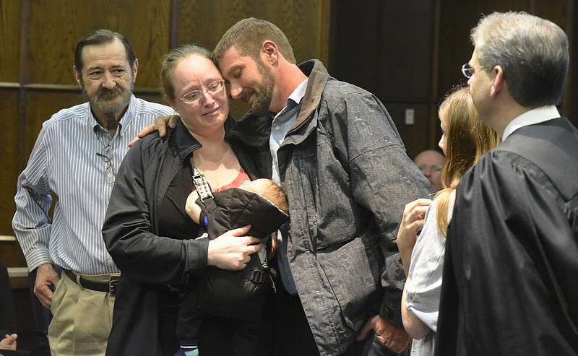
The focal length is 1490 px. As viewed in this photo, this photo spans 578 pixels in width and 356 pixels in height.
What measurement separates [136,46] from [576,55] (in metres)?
3.80

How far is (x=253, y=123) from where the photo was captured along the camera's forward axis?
194 inches

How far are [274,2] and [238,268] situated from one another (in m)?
4.42

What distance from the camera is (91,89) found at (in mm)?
5828

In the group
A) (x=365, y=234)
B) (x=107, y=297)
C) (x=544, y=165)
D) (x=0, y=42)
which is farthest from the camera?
(x=0, y=42)

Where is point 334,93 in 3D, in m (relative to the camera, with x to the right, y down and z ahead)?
(0.14, -0.25, 4.45)

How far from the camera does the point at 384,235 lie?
13.6 feet

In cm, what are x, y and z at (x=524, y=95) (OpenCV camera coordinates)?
(46, -16, 289)

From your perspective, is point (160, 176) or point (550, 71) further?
point (160, 176)

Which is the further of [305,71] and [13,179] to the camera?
[13,179]

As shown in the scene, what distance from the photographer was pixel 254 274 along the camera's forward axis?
4324 mm

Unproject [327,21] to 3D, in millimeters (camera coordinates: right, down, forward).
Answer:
(222, -901, 8562)

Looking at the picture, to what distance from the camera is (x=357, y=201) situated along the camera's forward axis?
4.29 m

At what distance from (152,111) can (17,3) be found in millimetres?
2100

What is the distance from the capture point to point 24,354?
19.8 feet

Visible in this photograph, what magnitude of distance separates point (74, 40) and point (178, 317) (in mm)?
3755

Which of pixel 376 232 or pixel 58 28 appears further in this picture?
pixel 58 28

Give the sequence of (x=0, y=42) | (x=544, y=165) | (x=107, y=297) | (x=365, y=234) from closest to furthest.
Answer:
(x=544, y=165)
(x=365, y=234)
(x=107, y=297)
(x=0, y=42)

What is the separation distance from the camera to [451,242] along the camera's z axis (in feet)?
9.75

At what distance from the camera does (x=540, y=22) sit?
2.90m

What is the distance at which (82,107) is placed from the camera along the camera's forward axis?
606 centimetres

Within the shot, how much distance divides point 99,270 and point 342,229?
57.7 inches

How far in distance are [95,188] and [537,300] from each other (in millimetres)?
3146
